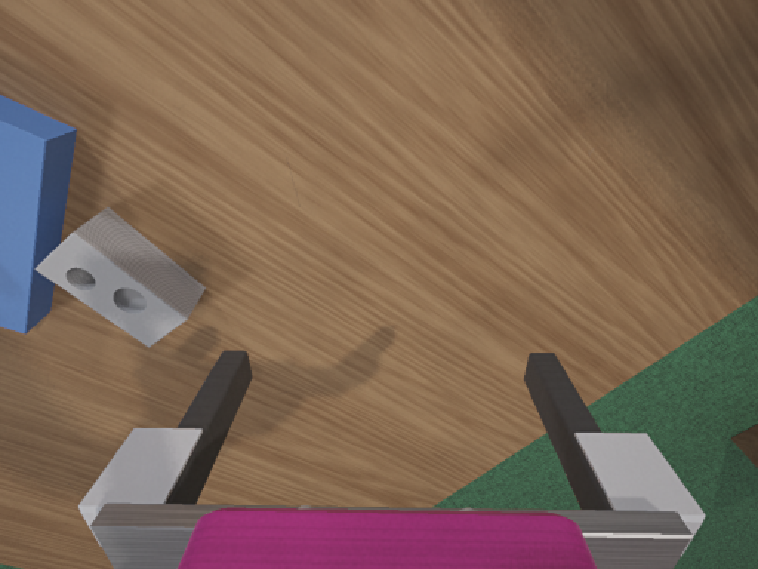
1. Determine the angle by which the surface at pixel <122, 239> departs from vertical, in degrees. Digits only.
0
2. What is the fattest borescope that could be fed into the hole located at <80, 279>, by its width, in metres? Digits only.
0.014
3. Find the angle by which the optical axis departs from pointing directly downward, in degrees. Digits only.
33
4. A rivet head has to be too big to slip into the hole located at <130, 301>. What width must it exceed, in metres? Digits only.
0.017
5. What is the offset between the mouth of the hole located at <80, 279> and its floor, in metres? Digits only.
0.010
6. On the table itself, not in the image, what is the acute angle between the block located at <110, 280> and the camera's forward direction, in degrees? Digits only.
33
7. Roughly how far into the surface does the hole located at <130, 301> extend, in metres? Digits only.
0.004
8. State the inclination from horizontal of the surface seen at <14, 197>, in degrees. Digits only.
0
